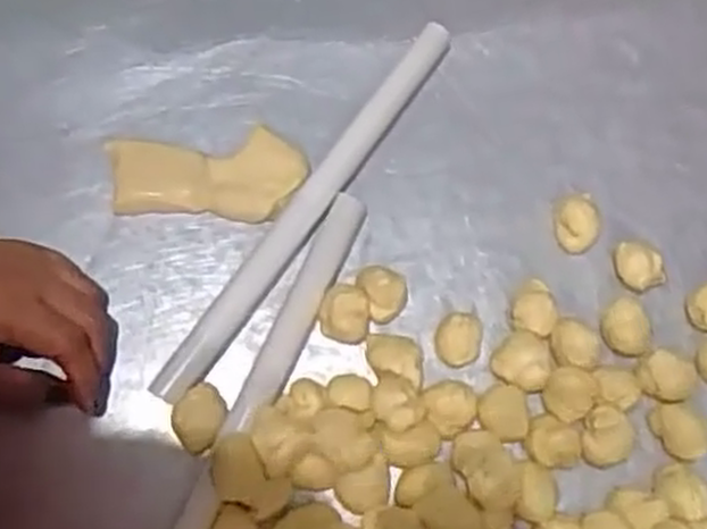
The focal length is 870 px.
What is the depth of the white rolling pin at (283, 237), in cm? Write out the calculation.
Edge pixels: (443, 26), (164, 399)
Physical span ≈ 27.7 cm
Apparent span = √((443 - 164)² + (399 - 26)²) = 466 px
Distance from the camera = focal length · physical span / apparent span = 870 · 27.7 / 466 = 51.7 cm
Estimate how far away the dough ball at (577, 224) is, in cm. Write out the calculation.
Edge pixels: (576, 193), (576, 255)
Physical span ≈ 3.6 cm
Apparent span = 255 - 193 = 62 px
Distance from the camera = focal length · physical span / apparent span = 870 · 3.6 / 62 = 50.5 cm
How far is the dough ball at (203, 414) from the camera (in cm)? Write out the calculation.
Edge pixels: (178, 441), (223, 398)
Physical span ≈ 3.4 cm
Apparent span = √((223 - 178)² + (441 - 398)²) = 62 px
Distance from the camera = focal length · physical span / apparent span = 870 · 3.4 / 62 = 47.7 cm
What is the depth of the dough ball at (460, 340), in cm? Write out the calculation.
Edge pixels: (457, 311), (457, 368)
Physical span ≈ 3.2 cm
Apparent span = 368 - 311 = 57 px
Distance from the camera = focal length · physical span / apparent span = 870 · 3.2 / 57 = 48.8 cm
